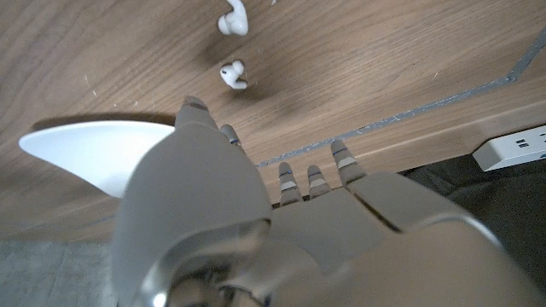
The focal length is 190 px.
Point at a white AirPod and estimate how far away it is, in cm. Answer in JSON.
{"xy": [232, 21], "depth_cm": 14.5}
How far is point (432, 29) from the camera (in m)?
0.178
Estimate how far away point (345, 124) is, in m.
0.291
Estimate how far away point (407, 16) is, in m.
0.166
